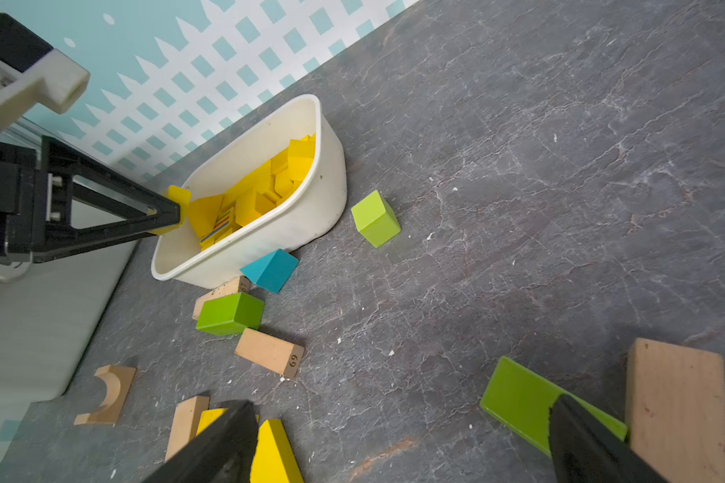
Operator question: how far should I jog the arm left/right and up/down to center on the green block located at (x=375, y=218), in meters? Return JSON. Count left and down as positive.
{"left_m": 0.022, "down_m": -0.001}
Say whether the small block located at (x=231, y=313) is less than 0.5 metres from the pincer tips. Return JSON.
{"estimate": true}
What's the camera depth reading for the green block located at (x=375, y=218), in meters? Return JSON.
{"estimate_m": 0.253}
